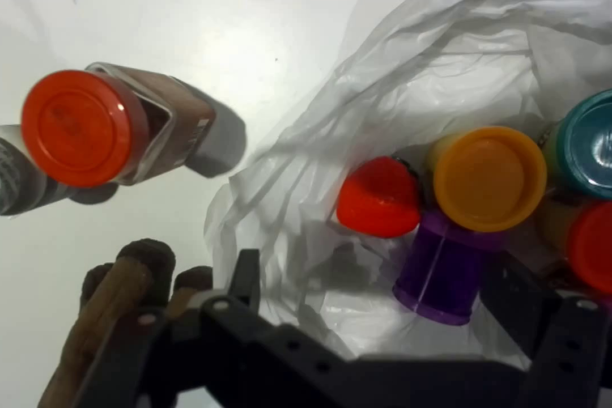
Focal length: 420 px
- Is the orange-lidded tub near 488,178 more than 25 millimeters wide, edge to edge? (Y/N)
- Y
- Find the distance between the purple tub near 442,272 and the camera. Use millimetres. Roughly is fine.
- 228 millimeters
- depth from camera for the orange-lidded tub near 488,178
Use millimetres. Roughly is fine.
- 203 millimeters
